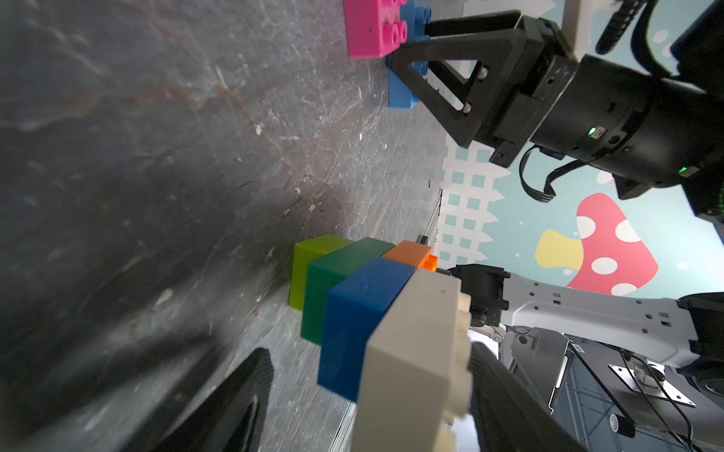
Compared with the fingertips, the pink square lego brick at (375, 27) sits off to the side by 0.005 meters right.
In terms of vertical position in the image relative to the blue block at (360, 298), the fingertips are further down.
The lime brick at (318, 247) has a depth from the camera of 0.125 meters.
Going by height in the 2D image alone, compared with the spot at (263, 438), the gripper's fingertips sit higher.
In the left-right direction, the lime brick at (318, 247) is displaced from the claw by 0.024 meters left.
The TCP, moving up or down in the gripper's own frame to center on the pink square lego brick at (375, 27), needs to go 0.111 meters up.
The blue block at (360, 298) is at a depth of 0.084 meters.
